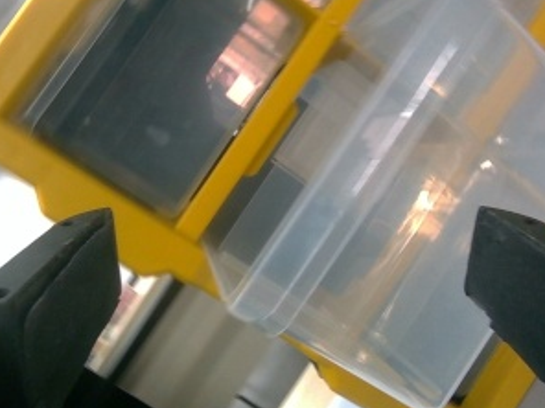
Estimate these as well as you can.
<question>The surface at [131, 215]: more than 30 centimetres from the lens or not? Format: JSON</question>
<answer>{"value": false}</answer>
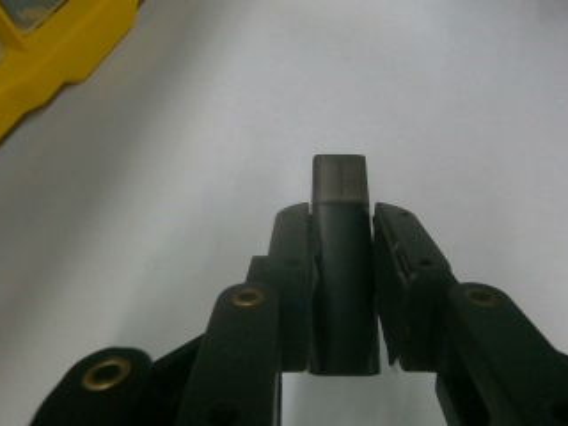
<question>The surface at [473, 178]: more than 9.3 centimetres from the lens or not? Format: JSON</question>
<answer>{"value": true}</answer>
